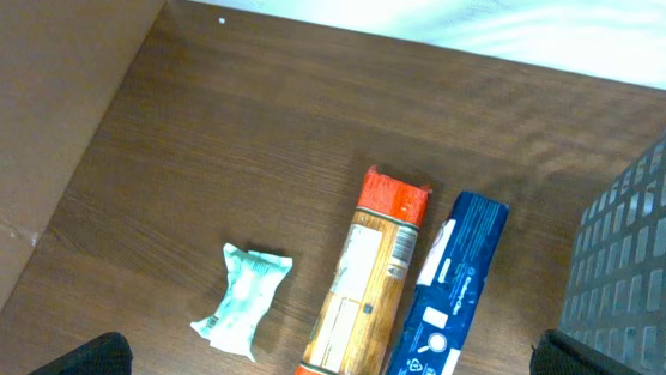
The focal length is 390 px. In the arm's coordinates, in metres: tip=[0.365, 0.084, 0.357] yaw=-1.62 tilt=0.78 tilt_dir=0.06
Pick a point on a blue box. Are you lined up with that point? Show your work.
Blue box: at (456, 265)
Going straight down, the gripper lands at: (377, 345)
Error right in the picture ≈ 0.081 m
Error up in the picture ≈ 0.078 m
Picture right, in the arm's axes = (cos(yaw), sin(yaw)) = (cos(-1.62), sin(-1.62)) = (-0.049, -0.999)
Picture up, in the arm's axes = (-sin(yaw), cos(yaw)) = (0.999, -0.049)
Move = error right · picture right + error up · picture up = 0.081 · (-0.049, -0.999) + 0.078 · (0.999, -0.049) = (0.074, -0.085) m
Target = tip + move = (0.365, 0.084) + (0.074, -0.085) = (0.439, -0.001) m
Distance to move = √(0.074² + (-0.085)²) = 0.113 m
Lined up (within 0.02 m)? 0.113 ≥ 0.02, so no
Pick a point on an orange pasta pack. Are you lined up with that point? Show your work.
Orange pasta pack: at (339, 369)
Going straight down, the gripper lands at: (377, 345)
Error right in the picture ≈ -0.040 m
Error up in the picture ≈ -0.024 m
Picture right, in the arm's axes = (cos(yaw), sin(yaw)) = (cos(-1.62), sin(-1.62)) = (-0.049, -0.999)
Picture up, in the arm's axes = (-sin(yaw), cos(yaw)) = (0.999, -0.049)
Move = error right · picture right + error up · picture up = -0.040 · (-0.049, -0.999) + (-0.024) · (0.999, -0.049) = (-0.022, 0.041) m
Target = tip + move = (0.365, 0.084) + (-0.022, 0.041) = (0.343, 0.125) m
Distance to move = √((-0.022)² + 0.041²) = 0.047 m
Lined up (within 0.02 m)? 0.047 ≥ 0.02, so no
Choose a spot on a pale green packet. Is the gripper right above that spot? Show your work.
Pale green packet: at (256, 270)
Going straight down, the gripper lands at: (377, 345)
Error right in the picture ≈ -0.137 m
Error up in the picture ≈ 0.082 m
Picture right, in the arm's axes = (cos(yaw), sin(yaw)) = (cos(-1.62), sin(-1.62)) = (-0.049, -0.999)
Picture up, in the arm's axes = (-sin(yaw), cos(yaw)) = (0.999, -0.049)
Move = error right · picture right + error up · picture up = -0.137 · (-0.049, -0.999) + 0.082 · (0.999, -0.049) = (0.089, 0.133) m
Target = tip + move = (0.365, 0.084) + (0.089, 0.133) = (0.454, 0.217) m
Distance to move = √(0.089² + 0.133²) = 0.160 m
Lined up (within 0.02 m)? 0.160 ≥ 0.02, so no
